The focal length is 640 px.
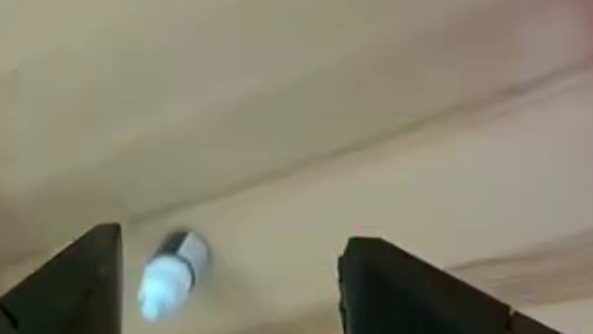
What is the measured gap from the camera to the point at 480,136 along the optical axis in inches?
9.11

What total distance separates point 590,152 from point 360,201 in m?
0.08

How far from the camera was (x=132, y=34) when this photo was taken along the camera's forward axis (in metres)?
0.23

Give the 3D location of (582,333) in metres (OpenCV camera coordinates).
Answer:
(0.100, 0.059, 0.250)

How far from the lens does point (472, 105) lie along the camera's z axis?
228mm

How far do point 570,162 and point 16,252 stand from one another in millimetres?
219

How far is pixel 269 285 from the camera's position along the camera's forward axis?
10.16 inches

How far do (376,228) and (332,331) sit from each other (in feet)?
0.16

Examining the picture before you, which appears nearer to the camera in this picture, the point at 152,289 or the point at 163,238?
the point at 152,289

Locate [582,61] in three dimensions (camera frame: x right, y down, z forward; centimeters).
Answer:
(8.9, -3.4, 22.1)

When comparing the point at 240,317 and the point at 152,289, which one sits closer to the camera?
the point at 152,289

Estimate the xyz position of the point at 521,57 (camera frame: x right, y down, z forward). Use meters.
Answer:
(0.071, -0.036, 0.222)

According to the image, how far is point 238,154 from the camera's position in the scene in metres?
0.24

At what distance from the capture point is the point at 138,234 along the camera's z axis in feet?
0.84

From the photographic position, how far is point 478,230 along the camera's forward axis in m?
0.24

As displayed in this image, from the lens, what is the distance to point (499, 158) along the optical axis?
23.3 centimetres

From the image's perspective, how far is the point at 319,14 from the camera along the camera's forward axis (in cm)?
22.3

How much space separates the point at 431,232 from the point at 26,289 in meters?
0.19

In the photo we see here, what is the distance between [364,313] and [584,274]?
17.0cm

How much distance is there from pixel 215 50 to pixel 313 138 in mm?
48

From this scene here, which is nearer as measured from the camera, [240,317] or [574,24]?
[574,24]
